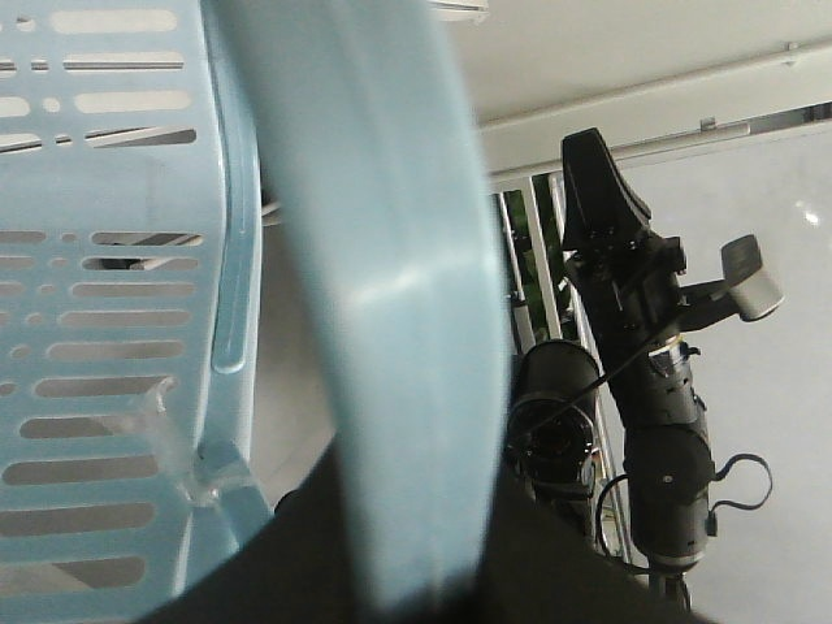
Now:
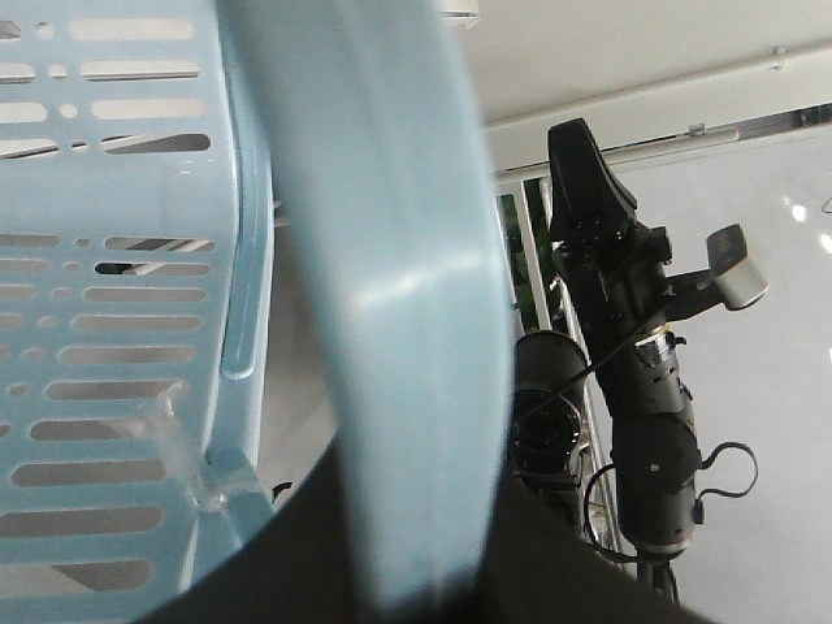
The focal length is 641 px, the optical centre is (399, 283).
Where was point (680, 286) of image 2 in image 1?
moved
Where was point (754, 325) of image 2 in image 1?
[766, 323]
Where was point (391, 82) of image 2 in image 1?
moved
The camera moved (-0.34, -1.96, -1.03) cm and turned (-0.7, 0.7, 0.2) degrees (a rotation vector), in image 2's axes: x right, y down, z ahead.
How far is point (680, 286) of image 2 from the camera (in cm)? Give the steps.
Same point in image 1: it moved, so can't triangulate
Estimated depth ≈ 39.8 cm
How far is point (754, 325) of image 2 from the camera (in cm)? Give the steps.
Same point in image 1: (766, 323)
Lens distortion: small
Corrected for the turn = (766, 323) rotated by (0.7, -0.7, -0.2) degrees = (756, 314)
Disparity in y = 314 - 325 = -11 px
Pixels from centre = 314 - 283 = 31 px
Depth = (focal length · move down - pixels from centre · move ahead) / disparity = (641 · (-1.96) - 31 · (-1.03)) / (-11) = (-1256.36 - (-31.93)) / (-11) = -1224.43 / (-11) = 111.3 cm
